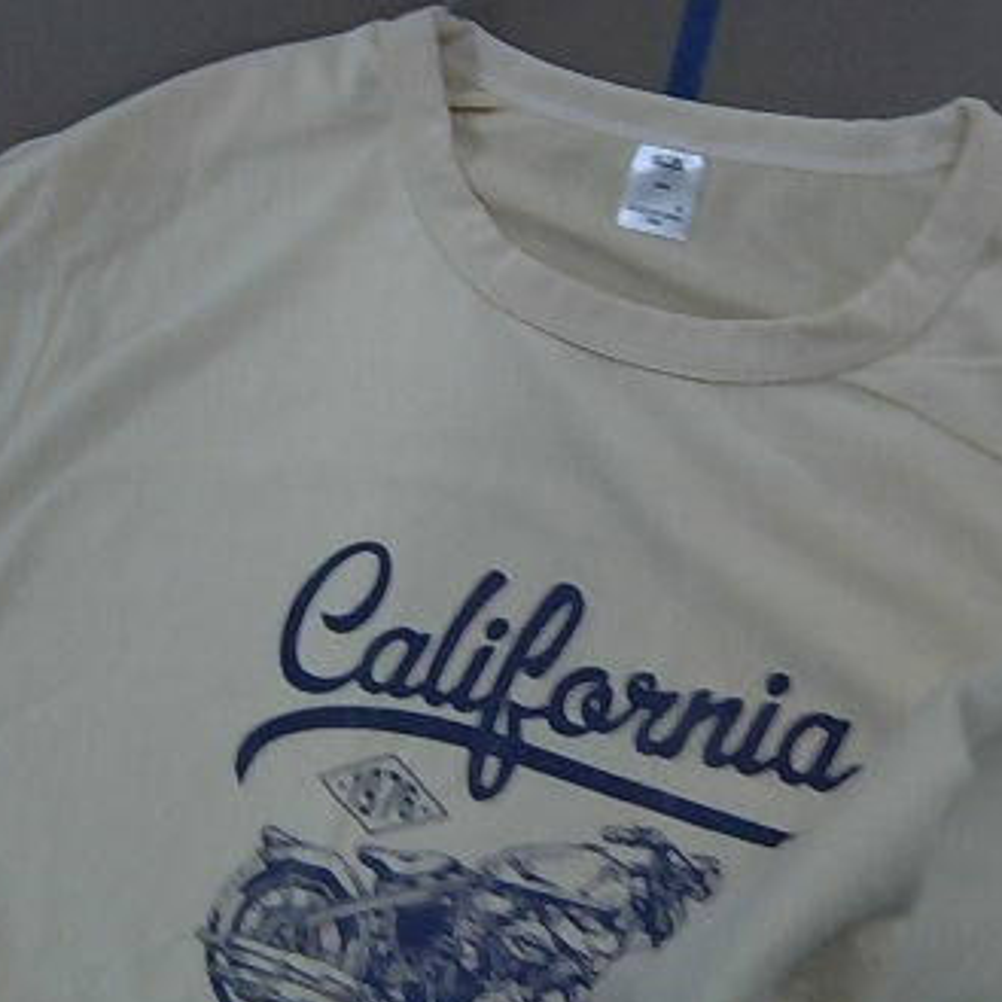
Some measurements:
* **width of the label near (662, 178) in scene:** 0.9 inches.
